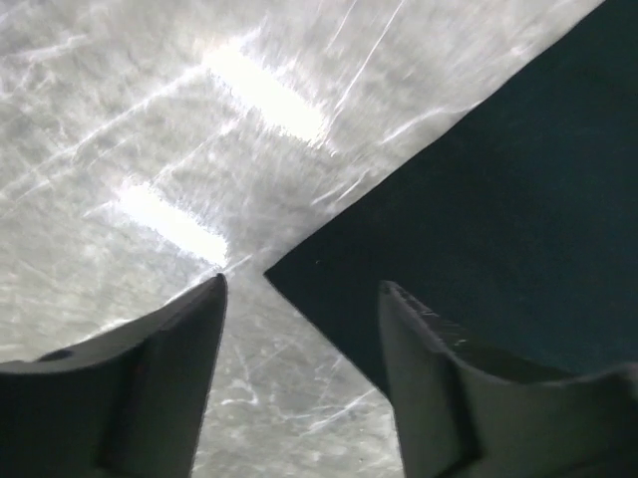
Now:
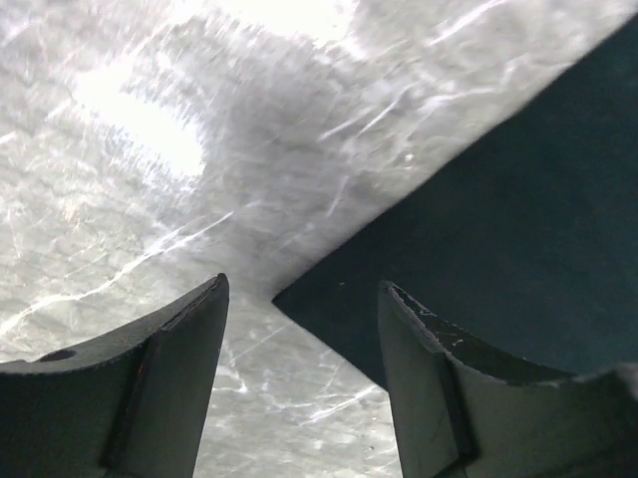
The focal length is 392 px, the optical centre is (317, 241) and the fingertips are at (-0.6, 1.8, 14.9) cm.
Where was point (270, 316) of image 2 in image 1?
[277, 335]
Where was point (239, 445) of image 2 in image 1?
[250, 456]
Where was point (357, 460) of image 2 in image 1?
[350, 473]
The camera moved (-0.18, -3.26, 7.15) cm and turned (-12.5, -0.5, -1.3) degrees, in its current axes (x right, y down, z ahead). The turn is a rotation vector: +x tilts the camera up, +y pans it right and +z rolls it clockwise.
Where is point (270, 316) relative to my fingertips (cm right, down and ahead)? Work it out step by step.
Same point in image 1: (277, 335)
Lens distortion: small
With the camera's turn undone = (277, 335) rotated by (12.5, 0.5, 1.3) degrees = (280, 247)
Shift in y = 247 - 316 = -69 px
Pixels from centre = 247 - 241 = 6 px
Depth = (focal length · move down - pixels from centre · move ahead) / shift = (392 · (-3.26) - 6 · 7.15) / (-69) = (-1277.92 - 42.9) / (-69) = -1320.82 / (-69) = 19.1 cm
Right of the camera = (x - centre x) · depth / focal length = (270 - 317) · 19.1 / 392 = -2.3 cm
Down from the camera = (y - centre y) · depth / focal length = (316 - 241) · 19.1 / 392 = 3.7 cm
Offset = (right, down, depth) - fingertips = (-2.3, 3.7, 19.1) - (-0.6, 1.8, 14.9) = (-1.7, 1.9, 4.2) cm
Between the fingers? no
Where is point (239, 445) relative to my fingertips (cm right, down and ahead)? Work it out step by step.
Same point in image 1: (250, 456)
Lens distortion: small
With the camera's turn undone = (250, 456) rotated by (12.5, 0.5, 1.3) degrees = (256, 354)
Shift in y = 354 - 445 = -91 px
Pixels from centre = 354 - 241 = 113 px
Depth = (focal length · move down - pixels from centre · move ahead) / shift = (392 · (-3.26) - 113 · 7.15) / (-91) = (-1277.92 - 807.95) / (-91) = -2085.87 / (-91) = 22.9 cm
Right of the camera = (x - centre x) · depth / focal length = (239 - 317) · 22.9 / 392 = -4.6 cm
Down from the camera = (y - centre y) · depth / focal length = (445 - 241) · 22.9 / 392 = 11.9 cm
Offset = (right, down, depth) - fingertips = (-4.6, 11.9, 22.9) - (-0.6, 1.8, 14.9) = (-4.0, 10.1, 8.0) cm
Between the fingers? no
